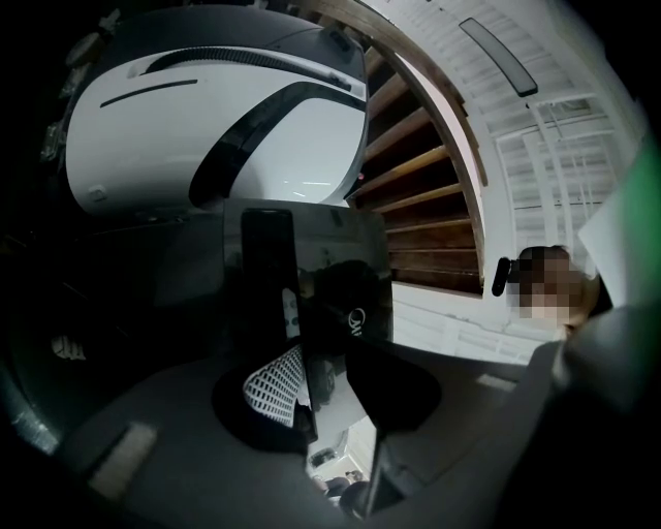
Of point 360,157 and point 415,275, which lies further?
point 415,275

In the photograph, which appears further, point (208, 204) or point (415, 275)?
point (415, 275)

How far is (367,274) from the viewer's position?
126mm

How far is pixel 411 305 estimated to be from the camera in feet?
5.981

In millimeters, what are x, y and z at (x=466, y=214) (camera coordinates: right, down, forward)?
(1058, -360, 934)

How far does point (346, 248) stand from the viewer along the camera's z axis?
0.397ft

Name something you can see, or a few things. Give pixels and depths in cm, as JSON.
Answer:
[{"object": "wooden staircase", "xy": [423, 196], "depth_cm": 113.9}]

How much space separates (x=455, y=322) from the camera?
1307 millimetres

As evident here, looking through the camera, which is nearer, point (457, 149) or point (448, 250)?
point (457, 149)

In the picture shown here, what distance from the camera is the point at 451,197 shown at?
1.021 metres

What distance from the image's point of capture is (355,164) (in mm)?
414

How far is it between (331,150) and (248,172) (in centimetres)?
21.2

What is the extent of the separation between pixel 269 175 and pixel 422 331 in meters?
2.521

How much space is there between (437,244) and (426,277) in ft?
1.860

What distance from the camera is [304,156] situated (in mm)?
335

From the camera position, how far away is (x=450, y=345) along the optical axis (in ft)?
4.516

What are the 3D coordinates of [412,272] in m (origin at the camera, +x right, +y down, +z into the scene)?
(1.125, 0.144, 1.916)

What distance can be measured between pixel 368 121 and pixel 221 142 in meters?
0.395
